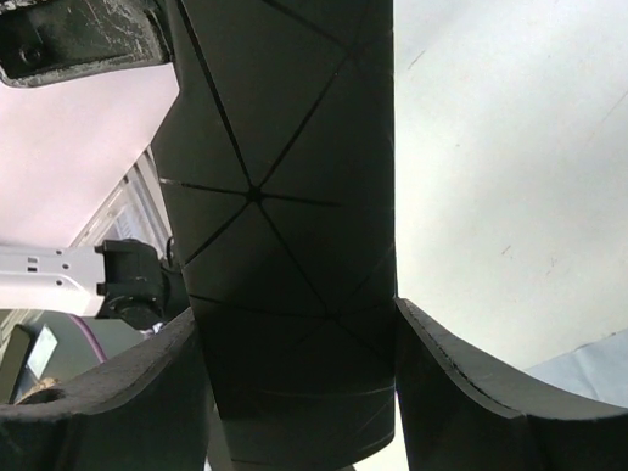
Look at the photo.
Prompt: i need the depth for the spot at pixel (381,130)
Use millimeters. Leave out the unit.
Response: 115

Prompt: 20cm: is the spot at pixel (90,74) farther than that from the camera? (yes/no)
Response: no

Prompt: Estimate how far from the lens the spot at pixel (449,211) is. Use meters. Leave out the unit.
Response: 0.455

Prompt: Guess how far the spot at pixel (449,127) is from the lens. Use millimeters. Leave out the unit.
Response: 480

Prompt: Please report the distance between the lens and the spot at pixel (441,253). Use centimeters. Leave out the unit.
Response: 44.8

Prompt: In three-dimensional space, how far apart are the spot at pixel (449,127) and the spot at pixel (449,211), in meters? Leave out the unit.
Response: 0.089

